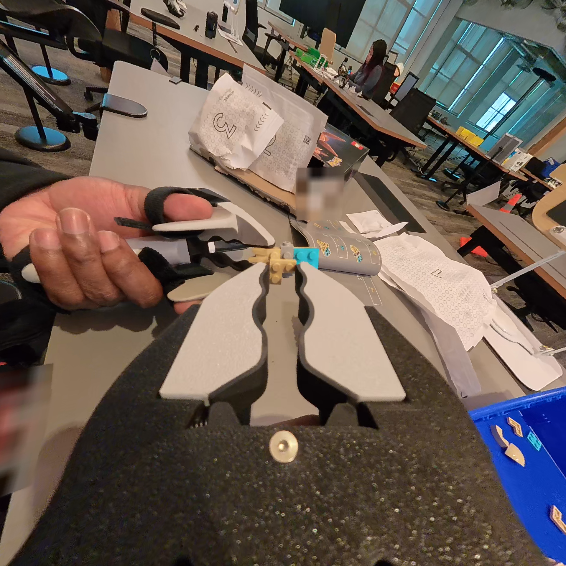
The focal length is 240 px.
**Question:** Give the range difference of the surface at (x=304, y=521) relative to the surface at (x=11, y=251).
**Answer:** Close to -11.1 cm.

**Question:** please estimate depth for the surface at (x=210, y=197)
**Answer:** Somewhere near 17.9 cm.

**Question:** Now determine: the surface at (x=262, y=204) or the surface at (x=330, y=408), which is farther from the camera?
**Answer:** The surface at (x=262, y=204), I'd say.

